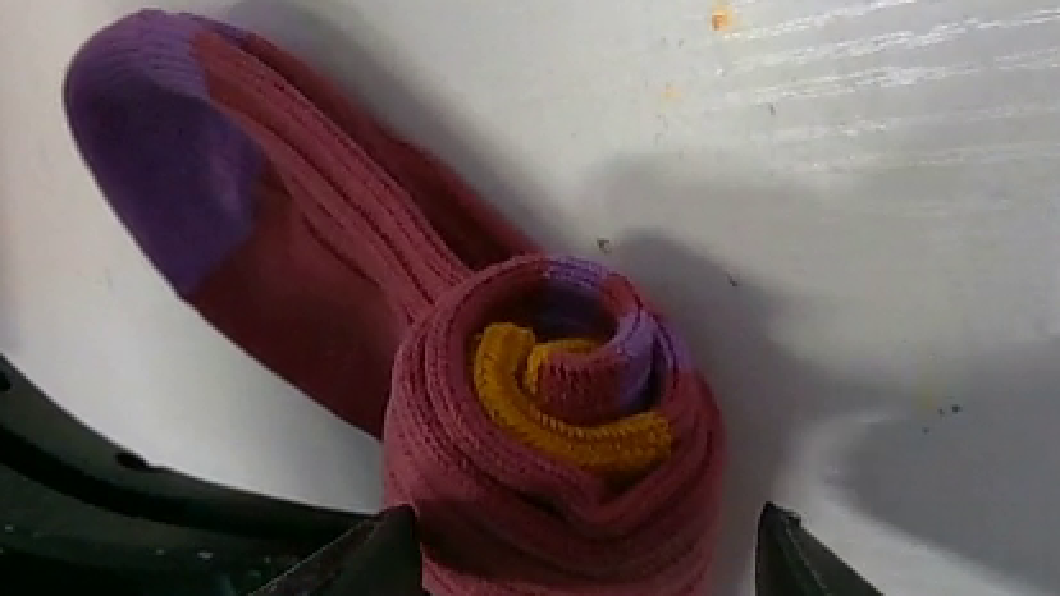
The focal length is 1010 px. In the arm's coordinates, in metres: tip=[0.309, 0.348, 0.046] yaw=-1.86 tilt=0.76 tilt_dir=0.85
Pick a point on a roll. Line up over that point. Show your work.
Roll: pixel (562, 441)
Going straight down, the gripper lands at: (583, 538)
Error right in the picture ≈ -0.003 m
Error up in the picture ≈ 0.016 m
Picture right, in the arm's axes = (cos(yaw), sin(yaw)) = (cos(-1.86), sin(-1.86)) = (-0.285, -0.958)
Picture up, in the arm's axes = (-sin(yaw), cos(yaw)) = (0.958, -0.285)
Move = error right × picture right + error up × picture up = -0.003 × (-0.285, -0.958) + 0.016 × (0.958, -0.285) = (0.016, -0.002) m
New position = tip + move = (0.309, 0.348) + (0.016, -0.002) = (0.325, 0.346) m
Length of the move = √(0.016² + (-0.002)²) = 0.016 m
Already lined up (within 0.02 m)? 0.016 < 0.02, so yes
